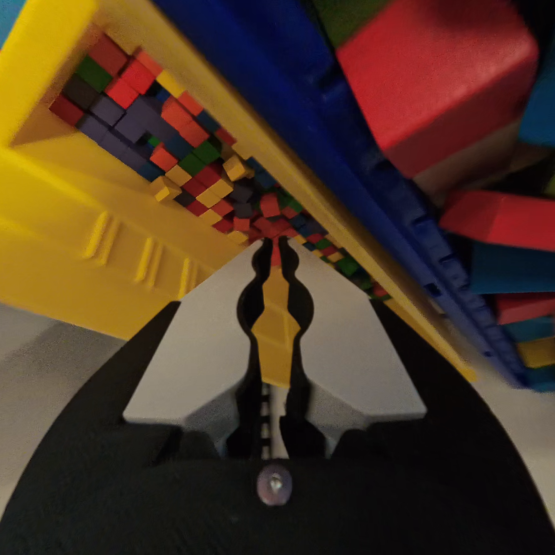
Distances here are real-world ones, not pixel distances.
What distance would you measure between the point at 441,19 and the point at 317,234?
0.520 feet

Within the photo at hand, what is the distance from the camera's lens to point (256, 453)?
45.2 cm

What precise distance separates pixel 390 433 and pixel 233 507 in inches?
1.27

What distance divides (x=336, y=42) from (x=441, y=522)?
9.8 centimetres

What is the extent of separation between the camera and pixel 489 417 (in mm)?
64

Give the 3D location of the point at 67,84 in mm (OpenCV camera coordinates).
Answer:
(-83, -77, 121)

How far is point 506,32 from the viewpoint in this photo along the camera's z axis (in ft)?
0.180

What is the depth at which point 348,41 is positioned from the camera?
7.1 cm

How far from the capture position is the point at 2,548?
0.048 m

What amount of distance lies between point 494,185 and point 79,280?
16.9cm

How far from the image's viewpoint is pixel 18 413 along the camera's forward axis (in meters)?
0.856

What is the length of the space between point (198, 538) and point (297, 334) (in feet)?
0.622

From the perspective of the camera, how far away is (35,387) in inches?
35.55

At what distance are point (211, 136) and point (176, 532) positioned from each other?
0.148 meters

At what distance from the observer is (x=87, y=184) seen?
0.447 feet

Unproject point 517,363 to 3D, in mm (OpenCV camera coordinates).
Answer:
(199, 71, 258)

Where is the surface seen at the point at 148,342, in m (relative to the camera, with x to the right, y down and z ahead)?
(-0.034, 0.017, 0.083)

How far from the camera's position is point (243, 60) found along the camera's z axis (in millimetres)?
61
